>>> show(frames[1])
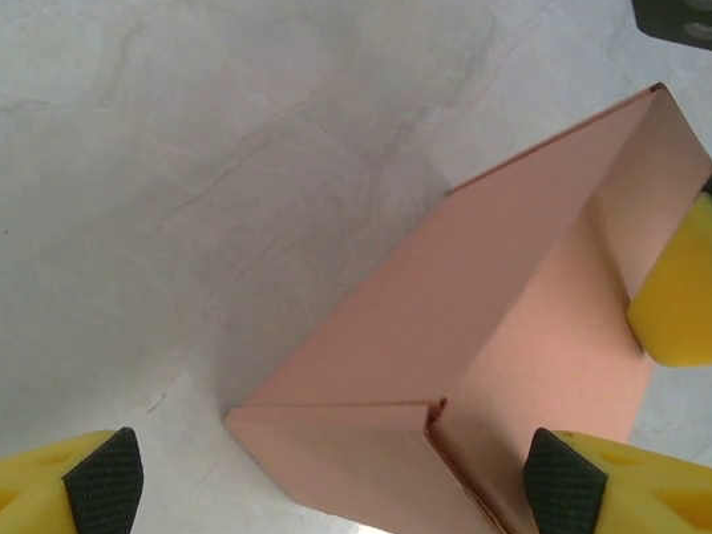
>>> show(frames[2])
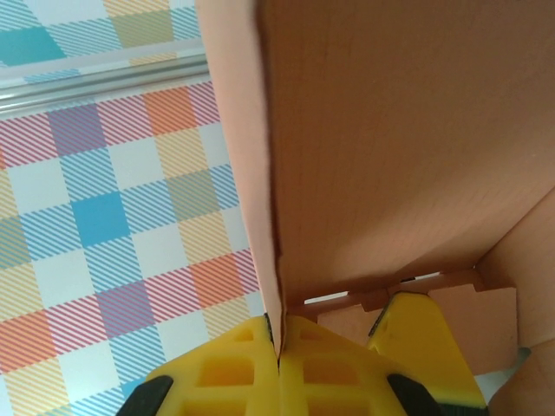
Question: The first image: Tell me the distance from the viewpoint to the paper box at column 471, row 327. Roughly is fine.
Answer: Around 4 inches.

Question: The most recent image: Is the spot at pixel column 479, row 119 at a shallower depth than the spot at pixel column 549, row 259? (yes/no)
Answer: Yes

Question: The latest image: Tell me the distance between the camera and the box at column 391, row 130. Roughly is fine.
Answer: About 3 inches from the camera.

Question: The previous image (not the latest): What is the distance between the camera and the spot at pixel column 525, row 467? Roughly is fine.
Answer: Somewhere near 4 inches.

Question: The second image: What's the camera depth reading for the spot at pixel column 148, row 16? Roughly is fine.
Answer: I'd say 20 inches.

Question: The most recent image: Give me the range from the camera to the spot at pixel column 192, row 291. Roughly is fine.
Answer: Depth: 26 inches.

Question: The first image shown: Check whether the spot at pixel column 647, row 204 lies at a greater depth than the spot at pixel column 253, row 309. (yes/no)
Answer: No

